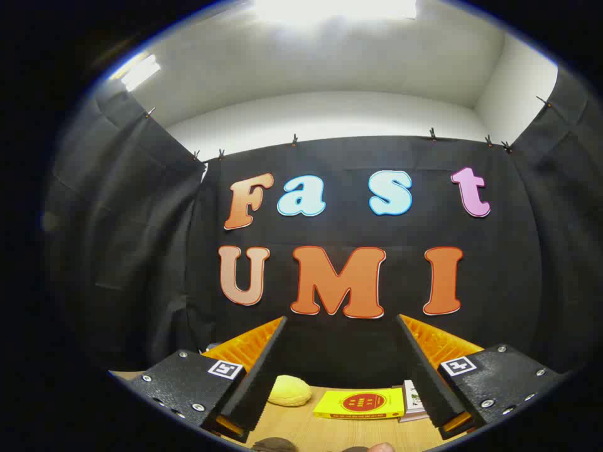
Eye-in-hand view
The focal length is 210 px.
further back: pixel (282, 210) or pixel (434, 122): pixel (434, 122)
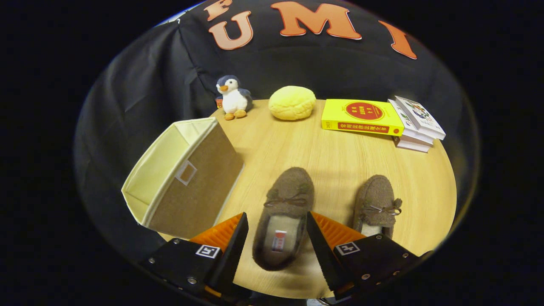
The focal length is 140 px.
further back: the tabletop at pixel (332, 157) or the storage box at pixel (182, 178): the tabletop
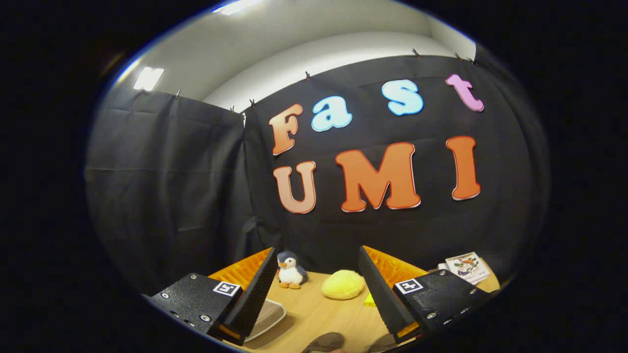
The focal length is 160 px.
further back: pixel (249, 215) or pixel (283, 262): pixel (249, 215)
